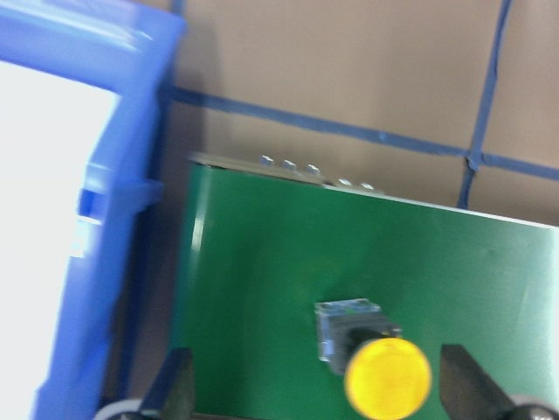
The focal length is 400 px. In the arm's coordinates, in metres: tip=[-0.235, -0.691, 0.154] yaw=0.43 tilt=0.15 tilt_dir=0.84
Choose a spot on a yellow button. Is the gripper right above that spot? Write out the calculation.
Yellow button: at (389, 369)
Where the gripper would land: (284, 299)
Offset right in the picture ≈ 0.034 m
Offset up in the picture ≈ -0.010 m
Picture right, in the arm's axes = (cos(yaw), sin(yaw)) = (cos(0.43), sin(0.43)) = (0.909, 0.417)
Picture up, in the arm's axes = (-sin(yaw), cos(yaw)) = (-0.417, 0.909)
Move = offset right × picture right + offset up × picture up = 0.034 × (0.909, 0.417) + (-0.010) × (-0.417, 0.909) = (0.035, 0.005) m
Goal = tip + move = (-0.235, -0.691) + (0.035, 0.005) = (-0.200, -0.686) m
Length of the move = √(0.035² + 0.005²) = 0.035 m
Lined up (within 0.02 m)? 0.035 ≥ 0.02, so no
